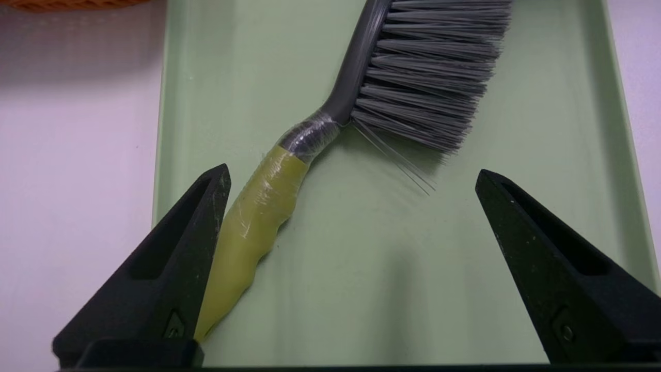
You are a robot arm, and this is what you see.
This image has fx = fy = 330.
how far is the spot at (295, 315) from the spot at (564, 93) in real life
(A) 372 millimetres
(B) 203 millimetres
(B) 203 millimetres
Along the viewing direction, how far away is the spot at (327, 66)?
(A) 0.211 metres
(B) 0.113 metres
(A) 0.211 metres
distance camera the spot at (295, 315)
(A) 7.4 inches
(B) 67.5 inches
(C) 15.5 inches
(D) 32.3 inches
(A) 7.4 inches
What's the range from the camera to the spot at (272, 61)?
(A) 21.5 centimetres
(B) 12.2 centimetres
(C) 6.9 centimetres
(A) 21.5 centimetres
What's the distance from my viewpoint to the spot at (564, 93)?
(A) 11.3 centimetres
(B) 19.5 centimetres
(B) 19.5 centimetres
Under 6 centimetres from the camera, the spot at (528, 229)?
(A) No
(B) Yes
(A) No
